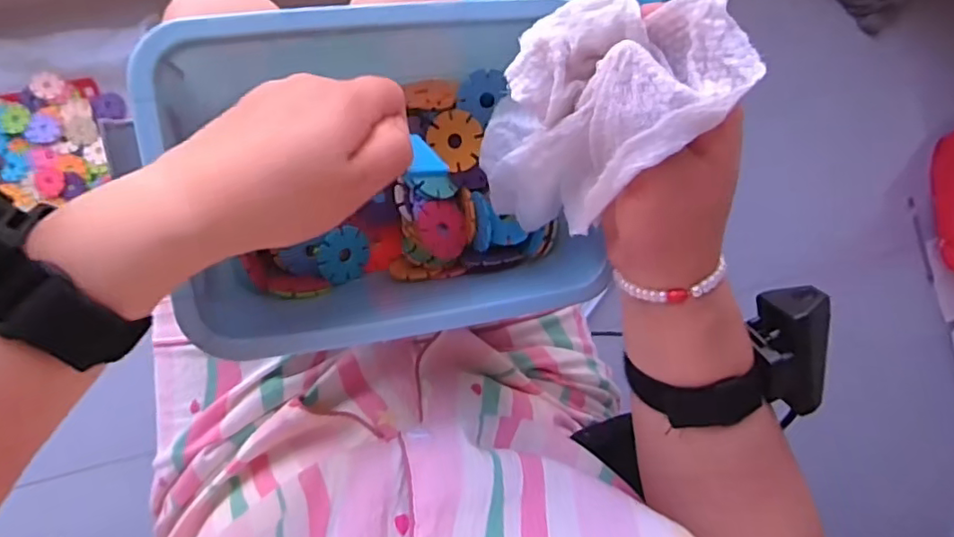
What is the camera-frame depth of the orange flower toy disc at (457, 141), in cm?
40.5
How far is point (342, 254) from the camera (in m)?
0.417
